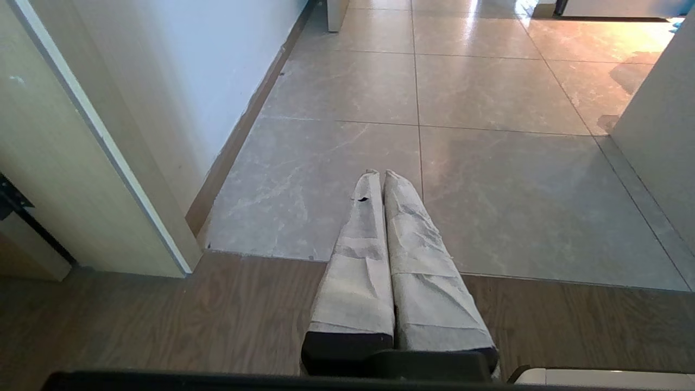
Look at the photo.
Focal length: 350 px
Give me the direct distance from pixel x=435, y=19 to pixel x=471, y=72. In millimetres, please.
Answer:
682 millimetres.
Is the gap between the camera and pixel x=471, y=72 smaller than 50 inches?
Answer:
No.
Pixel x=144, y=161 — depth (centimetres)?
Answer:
66.2 centimetres.
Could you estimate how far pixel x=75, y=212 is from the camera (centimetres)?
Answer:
71.9 centimetres.
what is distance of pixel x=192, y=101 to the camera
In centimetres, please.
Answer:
90.3 centimetres.
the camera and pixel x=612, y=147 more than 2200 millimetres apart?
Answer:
No.
